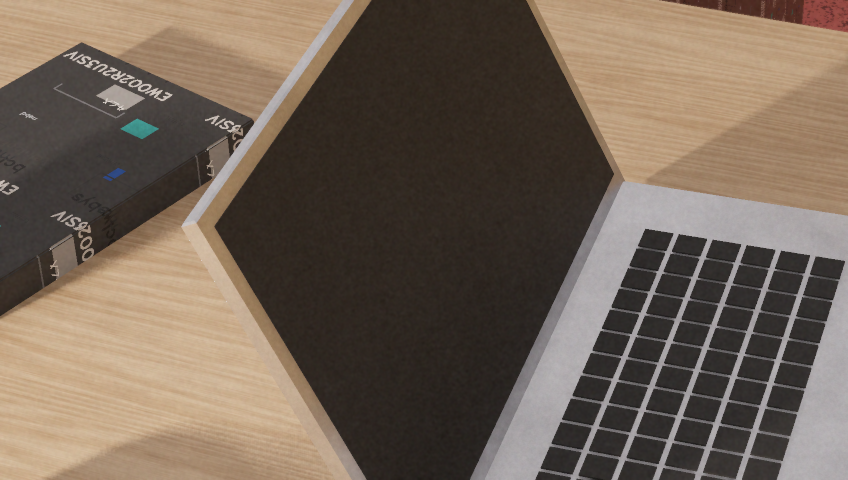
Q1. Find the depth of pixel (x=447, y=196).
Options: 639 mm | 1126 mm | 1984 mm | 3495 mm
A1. 1126 mm

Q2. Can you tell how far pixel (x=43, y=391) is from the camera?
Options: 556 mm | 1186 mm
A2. 1186 mm

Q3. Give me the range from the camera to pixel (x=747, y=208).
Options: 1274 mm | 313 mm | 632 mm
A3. 1274 mm

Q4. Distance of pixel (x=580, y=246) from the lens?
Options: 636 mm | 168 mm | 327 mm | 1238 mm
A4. 1238 mm

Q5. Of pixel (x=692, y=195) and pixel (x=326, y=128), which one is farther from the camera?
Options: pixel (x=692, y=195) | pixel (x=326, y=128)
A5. pixel (x=692, y=195)

